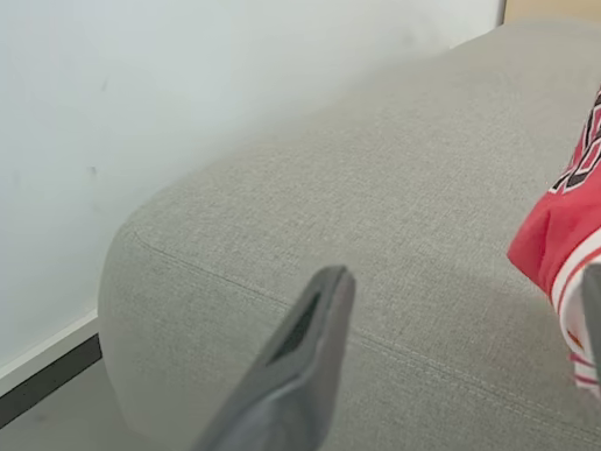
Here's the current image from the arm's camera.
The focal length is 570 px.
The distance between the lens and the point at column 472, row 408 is 35 cm.
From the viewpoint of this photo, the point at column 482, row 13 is 146 cm away.
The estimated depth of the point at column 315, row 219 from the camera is 48 cm.
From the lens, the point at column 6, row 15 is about 63 cm away.
